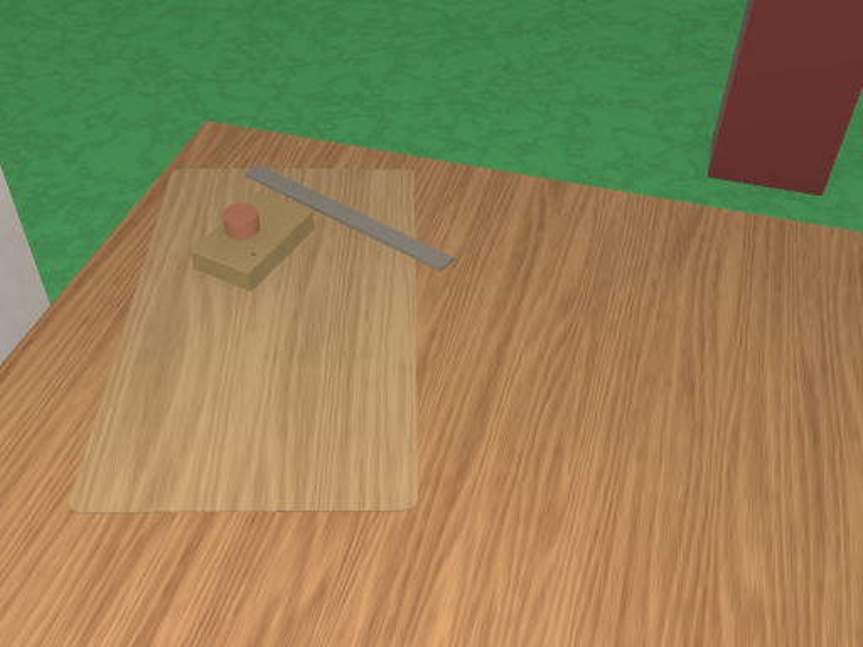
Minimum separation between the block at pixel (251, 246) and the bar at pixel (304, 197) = 0.025 metres
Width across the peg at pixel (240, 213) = 0.036 metres
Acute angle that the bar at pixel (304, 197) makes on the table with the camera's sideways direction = 36 degrees
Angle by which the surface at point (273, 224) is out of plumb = 90 degrees
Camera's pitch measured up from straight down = 46 degrees
